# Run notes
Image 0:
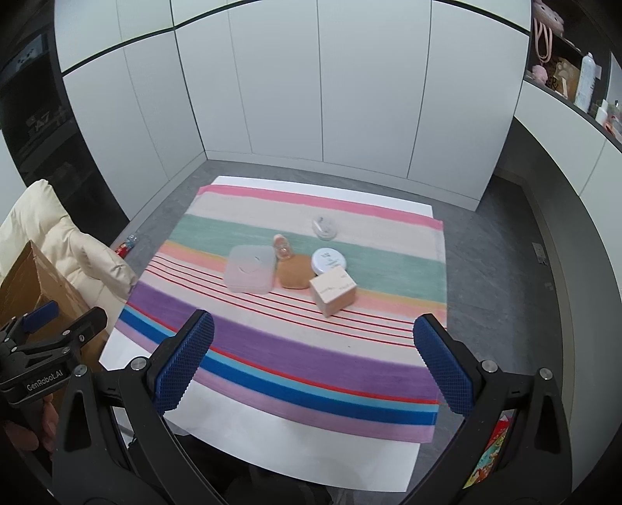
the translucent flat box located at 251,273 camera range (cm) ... 37.2
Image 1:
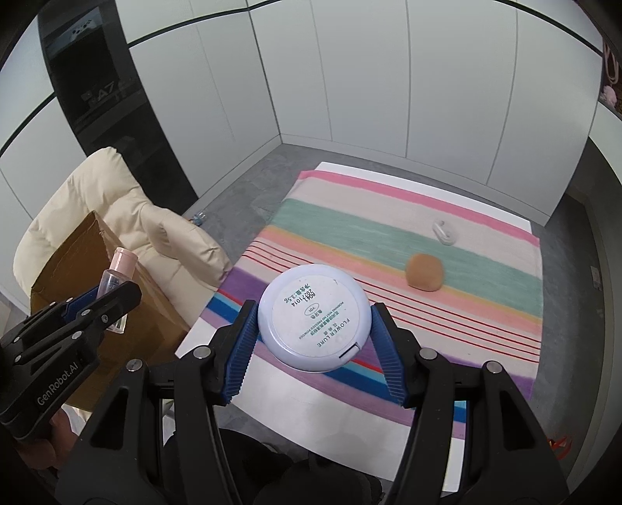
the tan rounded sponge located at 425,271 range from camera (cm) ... 34.5
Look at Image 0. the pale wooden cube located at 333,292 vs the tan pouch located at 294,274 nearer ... pale wooden cube
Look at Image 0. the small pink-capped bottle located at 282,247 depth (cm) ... 40.6
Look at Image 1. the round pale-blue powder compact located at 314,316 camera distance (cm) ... 11.1
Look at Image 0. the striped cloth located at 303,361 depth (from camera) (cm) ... 30.3
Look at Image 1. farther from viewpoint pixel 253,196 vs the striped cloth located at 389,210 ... pixel 253,196
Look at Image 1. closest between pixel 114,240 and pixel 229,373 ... pixel 229,373
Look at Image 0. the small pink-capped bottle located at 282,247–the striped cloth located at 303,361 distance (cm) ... 19.2
